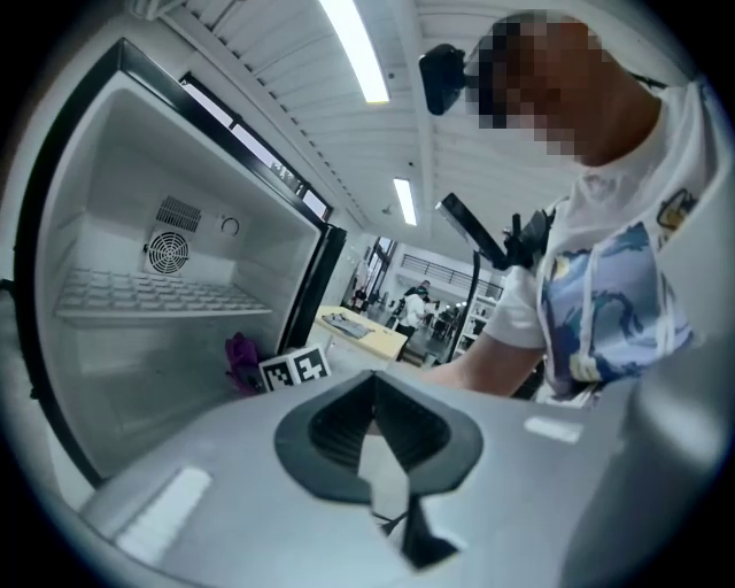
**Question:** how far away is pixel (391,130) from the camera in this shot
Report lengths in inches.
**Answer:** 56

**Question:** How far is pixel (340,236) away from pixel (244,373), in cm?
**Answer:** 33

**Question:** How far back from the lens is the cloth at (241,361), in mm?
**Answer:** 283

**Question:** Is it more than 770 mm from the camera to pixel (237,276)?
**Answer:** No

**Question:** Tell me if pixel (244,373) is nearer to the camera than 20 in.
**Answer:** Yes

